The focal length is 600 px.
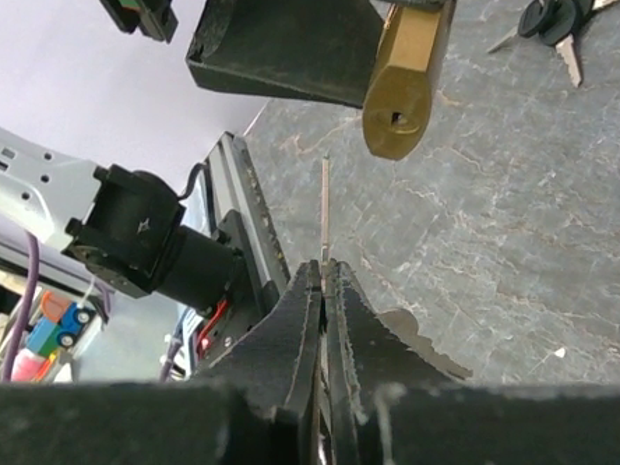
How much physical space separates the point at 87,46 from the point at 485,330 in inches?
24.27

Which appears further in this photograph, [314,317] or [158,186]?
[158,186]

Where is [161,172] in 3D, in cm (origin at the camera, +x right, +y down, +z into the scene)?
(-20.1, -8.2, 82.1)

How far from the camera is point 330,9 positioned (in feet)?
0.620

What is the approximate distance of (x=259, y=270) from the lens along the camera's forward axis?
0.524 meters

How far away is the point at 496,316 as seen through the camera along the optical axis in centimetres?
29.2

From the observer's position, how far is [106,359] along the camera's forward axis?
2.493 feet

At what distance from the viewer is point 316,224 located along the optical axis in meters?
0.485

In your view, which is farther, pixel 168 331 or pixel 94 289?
pixel 94 289

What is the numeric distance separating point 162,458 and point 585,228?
0.903ft

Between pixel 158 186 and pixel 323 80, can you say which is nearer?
pixel 323 80

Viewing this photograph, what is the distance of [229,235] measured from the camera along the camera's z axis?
596mm

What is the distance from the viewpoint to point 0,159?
17.04 inches

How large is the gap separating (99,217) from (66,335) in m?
0.532

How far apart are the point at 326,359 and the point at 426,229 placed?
0.940 feet

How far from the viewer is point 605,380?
0.234 m

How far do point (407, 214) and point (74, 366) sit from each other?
642 millimetres

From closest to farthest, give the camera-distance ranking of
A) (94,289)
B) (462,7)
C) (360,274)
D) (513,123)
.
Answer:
(513,123), (360,274), (462,7), (94,289)

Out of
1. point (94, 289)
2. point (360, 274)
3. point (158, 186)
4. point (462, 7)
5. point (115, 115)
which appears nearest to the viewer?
point (360, 274)

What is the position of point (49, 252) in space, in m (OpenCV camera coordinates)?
(-0.354, 0.026, 0.833)

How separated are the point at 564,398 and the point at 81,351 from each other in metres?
0.909

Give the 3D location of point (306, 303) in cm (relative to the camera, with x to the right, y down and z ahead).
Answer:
(-0.1, 1.3, 11.1)

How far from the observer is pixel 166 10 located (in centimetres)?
18.5
